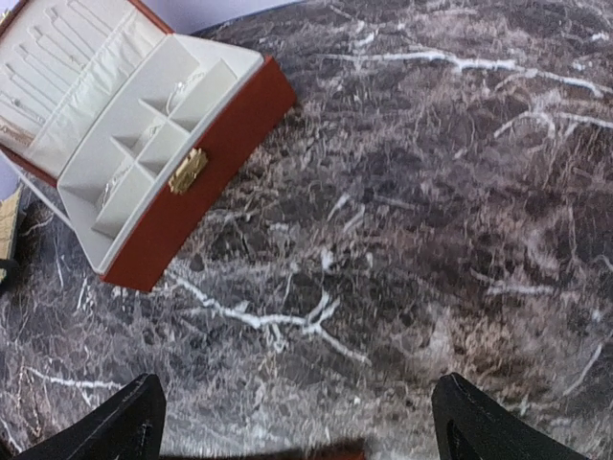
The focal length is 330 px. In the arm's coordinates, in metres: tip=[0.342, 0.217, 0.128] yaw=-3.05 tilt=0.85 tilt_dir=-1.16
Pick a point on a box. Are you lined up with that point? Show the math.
Box: pixel (137, 117)
Going straight down, the gripper lands at: (362, 368)
Offset right in the picture ≈ -0.236 m
Offset up in the picture ≈ 0.261 m
Picture right, in the arm's axes = (cos(yaw), sin(yaw)) = (cos(-3.05), sin(-3.05)) = (-0.996, -0.091)
Picture up, in the arm's axes = (-sin(yaw), cos(yaw)) = (0.091, -0.996)
Move = offset right × picture right + offset up × picture up = -0.236 × (-0.996, -0.091) + 0.261 × (0.091, -0.996) = (0.259, -0.238) m
Goal = tip + move = (0.342, 0.217) + (0.259, -0.238) = (0.601, -0.021) m
Length of the move = √(0.259² + (-0.238)²) = 0.352 m
Lined up (within 0.02 m)? 0.352 ≥ 0.02, so no
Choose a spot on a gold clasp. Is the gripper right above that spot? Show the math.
Gold clasp: pixel (186, 174)
Going straight down, the gripper lands at: (362, 368)
Offset right in the picture ≈ -0.117 m
Offset up in the picture ≈ 0.140 m
Picture right, in the arm's axes = (cos(yaw), sin(yaw)) = (cos(-3.05), sin(-3.05)) = (-0.996, -0.091)
Picture up, in the arm's axes = (-sin(yaw), cos(yaw)) = (0.091, -0.996)
Move = offset right × picture right + offset up × picture up = -0.117 × (-0.996, -0.091) + 0.140 × (0.091, -0.996) = (0.129, -0.129) m
Goal = tip + move = (0.342, 0.217) + (0.129, -0.129) = (0.471, 0.088) m
Length of the move = √(0.129² + (-0.129)²) = 0.182 m
Lined up (within 0.02 m)? 0.182 ≥ 0.02, so no
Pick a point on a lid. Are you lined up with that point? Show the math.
Lid: pixel (69, 52)
Going straight down, the gripper lands at: (362, 368)
Offset right in the picture ≈ -0.266 m
Offset up in the picture ≈ 0.298 m
Picture right, in the arm's axes = (cos(yaw), sin(yaw)) = (cos(-3.05), sin(-3.05)) = (-0.996, -0.091)
Picture up, in the arm's axes = (-sin(yaw), cos(yaw)) = (0.091, -0.996)
Move = offset right × picture right + offset up × picture up = -0.266 × (-0.996, -0.091) + 0.298 × (0.091, -0.996) = (0.292, -0.273) m
Goal = tip + move = (0.342, 0.217) + (0.292, -0.273) = (0.634, -0.056) m
Length of the move = √(0.292² + (-0.273)²) = 0.400 m
Lined up (within 0.02 m)? 0.400 ≥ 0.02, so no
